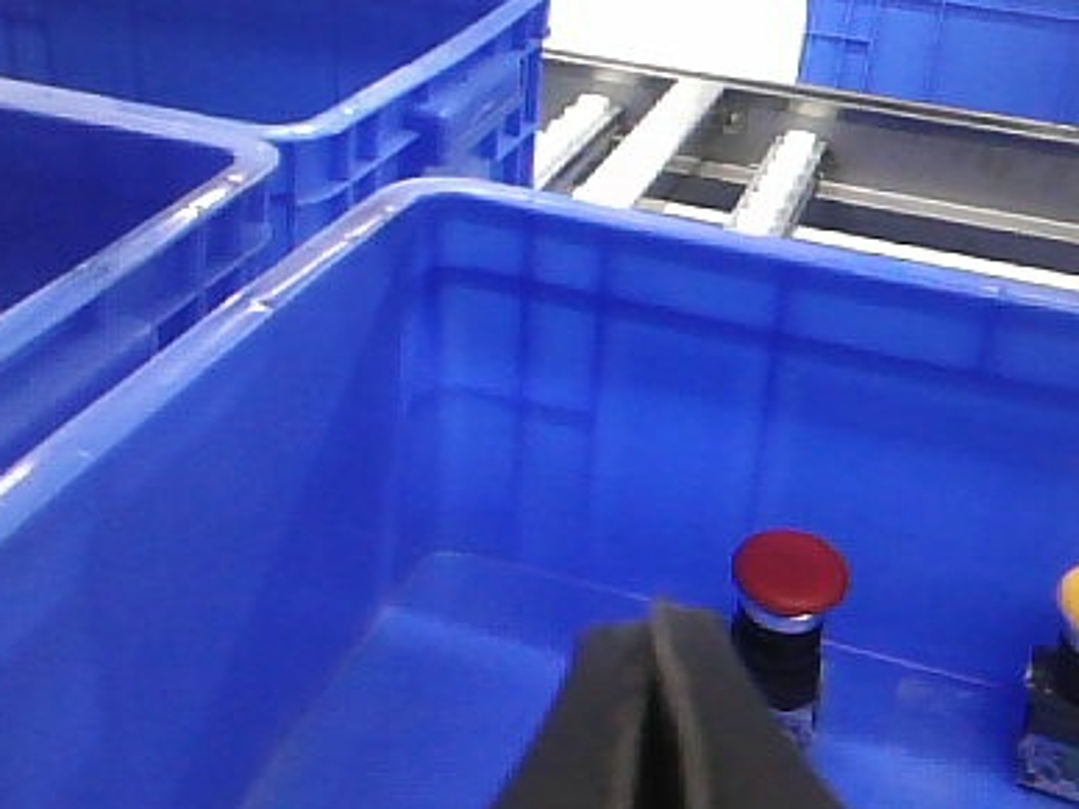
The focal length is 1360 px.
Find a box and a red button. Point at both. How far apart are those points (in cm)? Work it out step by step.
Box: at (1002, 45), depth ≈ 124.3 cm
Red button: at (791, 574), depth ≈ 43.0 cm
Difference in the image plane ≈ 44.5 cm
Depth difference = 124.3 - 43.0 = 81.3 cm
Total distance = sqrt(difference in the image plane^2 + depth difference^2) = sqrt(44.5^2 + 81.3^2) = 92.7 cm
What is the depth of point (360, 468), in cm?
46.3
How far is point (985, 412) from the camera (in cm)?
44.9
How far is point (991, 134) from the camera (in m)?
1.003
